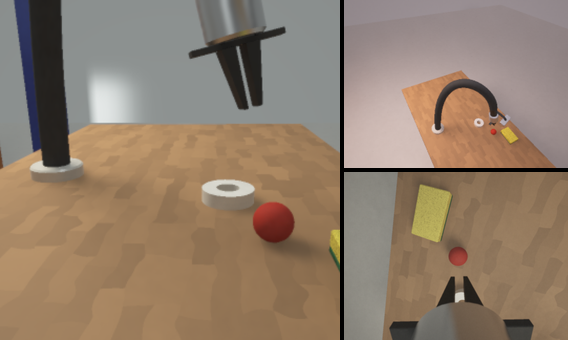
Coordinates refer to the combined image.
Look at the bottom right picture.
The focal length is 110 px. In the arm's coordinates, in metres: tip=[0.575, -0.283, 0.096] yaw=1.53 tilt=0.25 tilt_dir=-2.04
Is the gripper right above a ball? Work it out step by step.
Ball: pixel (457, 256)
Where the gripper would land: (471, 256)
Offset right in the picture ≈ -0.024 m
Offset up in the picture ≈ 0.009 m
Picture right, in the arm's axes = (cos(yaw), sin(yaw)) = (cos(1.53), sin(1.53)) = (0.041, 0.999)
Picture up, in the arm's axes = (-sin(yaw), cos(yaw)) = (-0.999, 0.041)
Move = offset right × picture right + offset up × picture up = -0.024 × (0.041, 0.999) + 0.009 × (-0.999, 0.041) = (-0.010, -0.024) m
New position = tip + move = (0.575, -0.283) + (-0.010, -0.024) = (0.565, -0.307) m
Length of the move = √((-0.010)² + (-0.024)²) = 0.026 m
Lined up (within 0.02 m)? 0.026 ≥ 0.02, so no
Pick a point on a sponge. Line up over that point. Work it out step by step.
Sponge: pixel (431, 212)
Where the gripper would land: (471, 256)
Offset right in the picture ≈ -0.084 m
Offset up in the picture ≈ 0.101 m
Picture right, in the arm's axes = (cos(yaw), sin(yaw)) = (cos(1.53), sin(1.53)) = (0.041, 0.999)
Picture up, in the arm's axes = (-sin(yaw), cos(yaw)) = (-0.999, 0.041)
Move = offset right × picture right + offset up × picture up = -0.084 × (0.041, 0.999) + 0.101 × (-0.999, 0.041) = (-0.104, -0.080) m
New position = tip + move = (0.575, -0.283) + (-0.104, -0.080) = (0.471, -0.363) m
Length of the move = √((-0.104)² + (-0.080)²) = 0.131 m
Lined up before the move (within 0.02 m)? 0.131 ≥ 0.02, so no
